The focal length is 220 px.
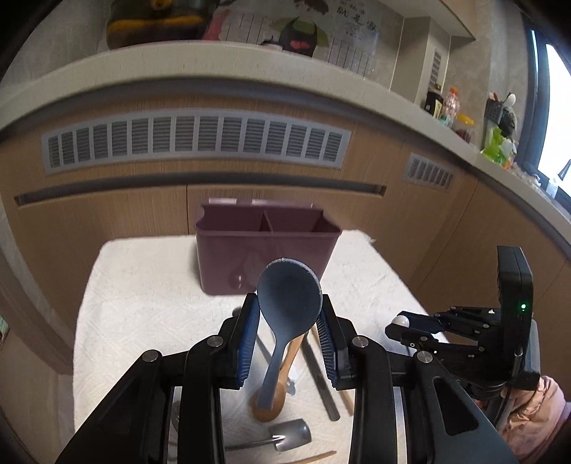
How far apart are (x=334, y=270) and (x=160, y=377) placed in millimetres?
354

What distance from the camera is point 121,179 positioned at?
28.5cm

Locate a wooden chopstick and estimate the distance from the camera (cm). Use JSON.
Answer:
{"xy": [344, 399], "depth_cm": 19.9}

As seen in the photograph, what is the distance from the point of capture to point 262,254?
26.4 cm

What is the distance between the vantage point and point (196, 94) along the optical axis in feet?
0.82

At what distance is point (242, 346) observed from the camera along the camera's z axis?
0.265 feet

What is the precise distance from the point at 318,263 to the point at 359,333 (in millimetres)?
119

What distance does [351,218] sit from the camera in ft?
1.66

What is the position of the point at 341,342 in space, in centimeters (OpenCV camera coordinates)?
(2.2, 4.1, 7.9)

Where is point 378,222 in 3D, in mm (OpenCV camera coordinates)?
(247, -51, 548)

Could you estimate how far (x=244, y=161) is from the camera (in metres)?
0.34

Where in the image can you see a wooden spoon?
[278,397]

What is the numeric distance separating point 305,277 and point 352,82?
348 mm

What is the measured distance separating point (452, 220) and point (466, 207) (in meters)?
0.08

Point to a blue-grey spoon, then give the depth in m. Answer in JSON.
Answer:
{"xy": [289, 303], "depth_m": 0.112}

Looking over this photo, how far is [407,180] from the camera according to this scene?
0.49 m

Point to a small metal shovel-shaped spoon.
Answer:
[289, 433]

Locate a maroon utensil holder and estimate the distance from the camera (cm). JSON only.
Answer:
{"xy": [268, 250], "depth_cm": 26.3}

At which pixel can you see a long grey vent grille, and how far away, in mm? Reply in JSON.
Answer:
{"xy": [192, 142], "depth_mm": 295}

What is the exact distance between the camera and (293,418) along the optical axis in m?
0.17

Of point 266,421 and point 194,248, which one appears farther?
point 194,248

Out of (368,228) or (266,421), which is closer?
(266,421)

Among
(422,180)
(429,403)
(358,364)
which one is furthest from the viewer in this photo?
(422,180)
